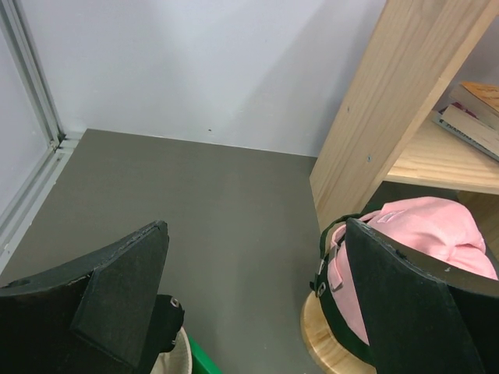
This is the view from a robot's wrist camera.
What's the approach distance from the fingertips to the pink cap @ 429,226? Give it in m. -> 0.073
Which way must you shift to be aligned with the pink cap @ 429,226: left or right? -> right
